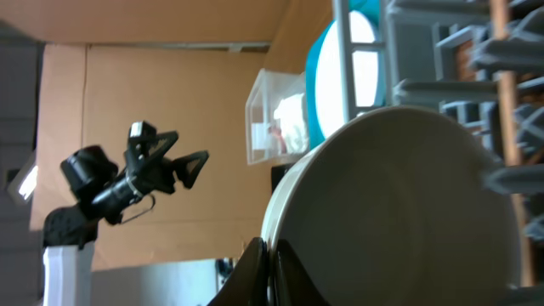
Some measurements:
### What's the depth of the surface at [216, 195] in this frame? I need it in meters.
About 1.054 meters

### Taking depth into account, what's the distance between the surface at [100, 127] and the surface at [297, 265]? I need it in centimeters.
About 111.1 centimeters

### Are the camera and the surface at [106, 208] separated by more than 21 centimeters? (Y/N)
Y

